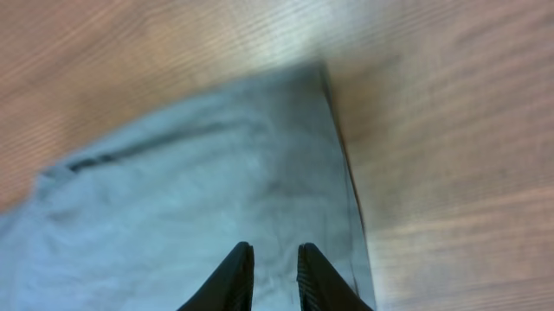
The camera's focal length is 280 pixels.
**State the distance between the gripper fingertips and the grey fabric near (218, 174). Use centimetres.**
14.3 centimetres

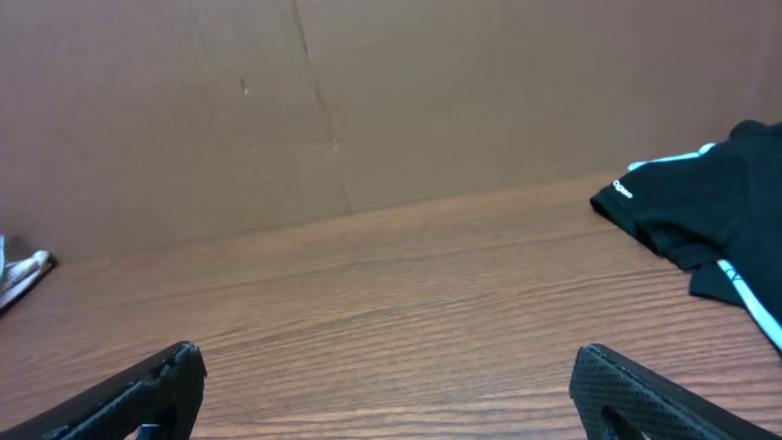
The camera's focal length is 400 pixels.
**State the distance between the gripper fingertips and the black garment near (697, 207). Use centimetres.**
43.1 centimetres

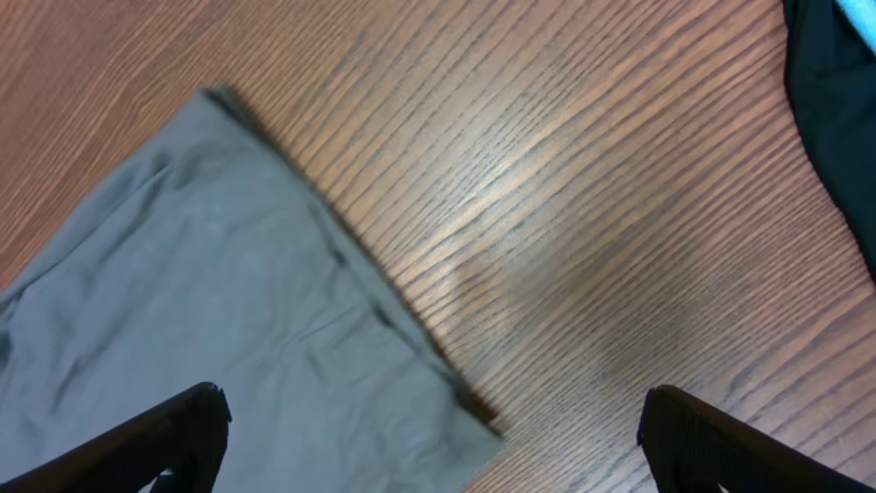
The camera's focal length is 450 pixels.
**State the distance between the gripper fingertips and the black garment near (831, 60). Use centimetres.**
25.2 centimetres

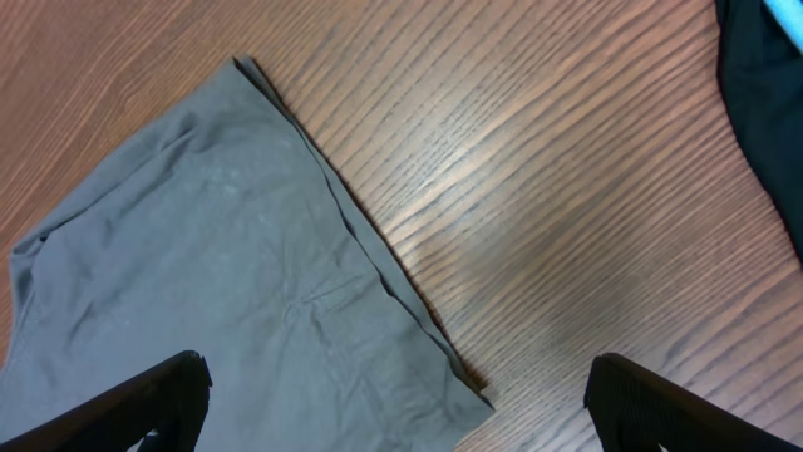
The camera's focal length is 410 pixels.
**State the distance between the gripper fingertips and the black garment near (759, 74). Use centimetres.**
24.8 centimetres

